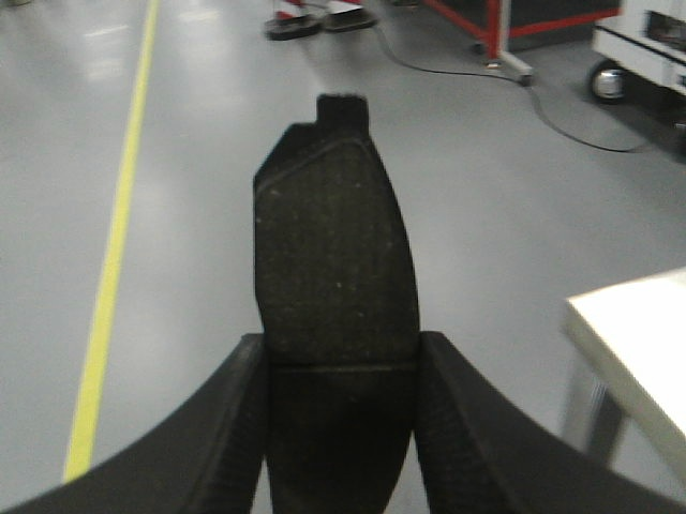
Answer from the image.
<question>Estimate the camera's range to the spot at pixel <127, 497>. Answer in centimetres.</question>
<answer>6.4 cm</answer>
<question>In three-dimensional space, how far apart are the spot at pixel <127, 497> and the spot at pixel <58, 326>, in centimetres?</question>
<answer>178.4 cm</answer>
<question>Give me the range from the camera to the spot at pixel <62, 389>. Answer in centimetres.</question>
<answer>143.0 cm</answer>
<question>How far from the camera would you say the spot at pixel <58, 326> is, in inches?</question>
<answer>63.9 in</answer>
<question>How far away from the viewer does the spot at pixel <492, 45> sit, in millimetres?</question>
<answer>2790 mm</answer>
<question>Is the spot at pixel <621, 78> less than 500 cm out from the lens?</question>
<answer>Yes</answer>
